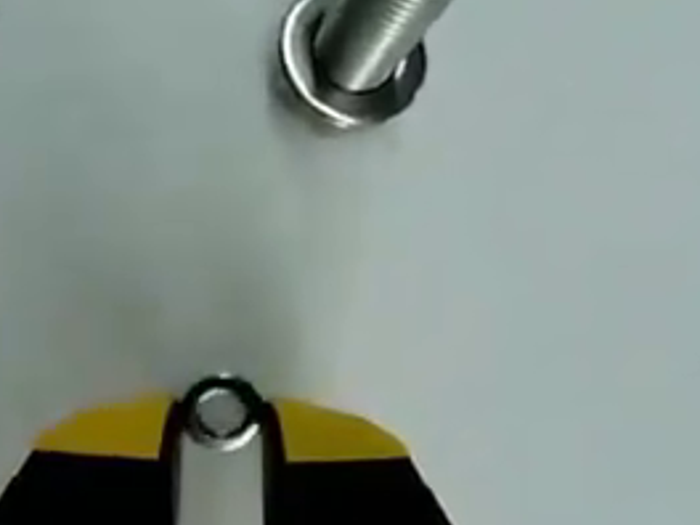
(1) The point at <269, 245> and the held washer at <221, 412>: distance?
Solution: 1.6 in
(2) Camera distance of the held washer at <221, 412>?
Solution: 5.0 in
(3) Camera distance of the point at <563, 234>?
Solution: 6.2 in
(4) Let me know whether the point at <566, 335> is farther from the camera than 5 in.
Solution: Yep
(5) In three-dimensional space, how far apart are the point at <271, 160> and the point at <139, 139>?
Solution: 1.3 in
